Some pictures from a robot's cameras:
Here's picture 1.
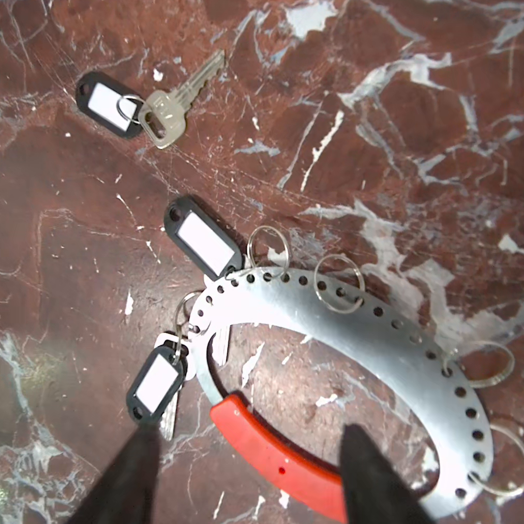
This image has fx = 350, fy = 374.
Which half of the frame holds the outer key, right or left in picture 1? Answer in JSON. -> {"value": "left"}
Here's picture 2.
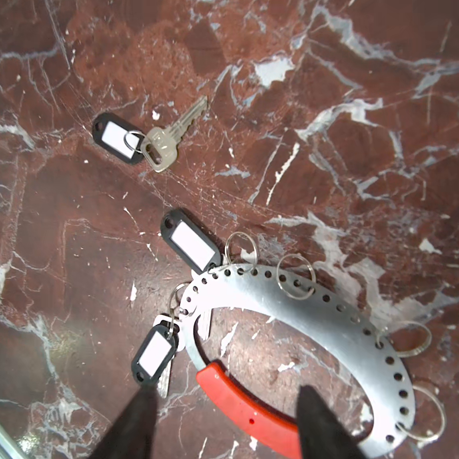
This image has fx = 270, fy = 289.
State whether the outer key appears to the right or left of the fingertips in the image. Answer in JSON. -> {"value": "left"}
